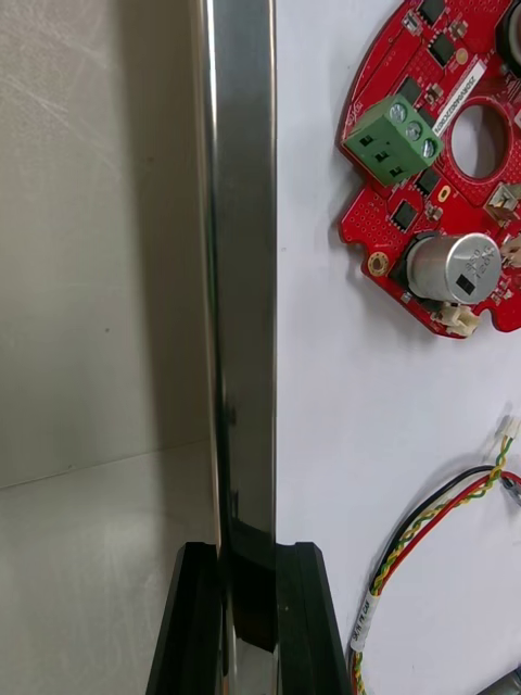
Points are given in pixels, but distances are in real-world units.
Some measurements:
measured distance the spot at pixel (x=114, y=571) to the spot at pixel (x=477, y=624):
7.2 inches
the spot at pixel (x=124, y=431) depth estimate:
4.0 inches
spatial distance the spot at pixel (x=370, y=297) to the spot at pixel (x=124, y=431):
3.0 inches
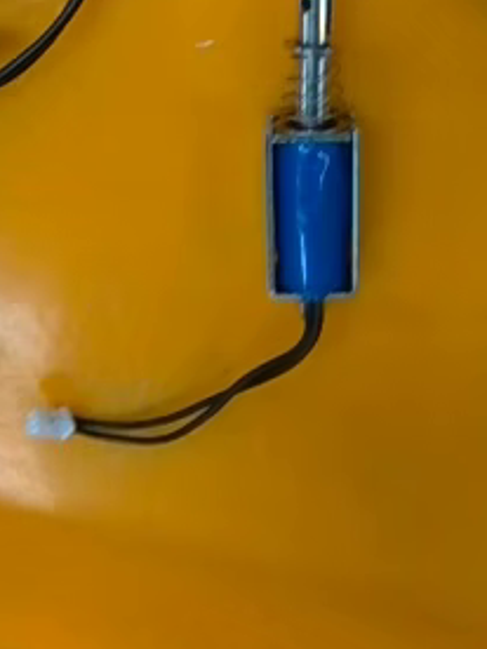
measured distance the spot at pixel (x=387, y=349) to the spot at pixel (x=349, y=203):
1.5 inches
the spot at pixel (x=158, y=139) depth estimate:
6.4 inches
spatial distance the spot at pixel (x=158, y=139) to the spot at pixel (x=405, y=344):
2.4 inches
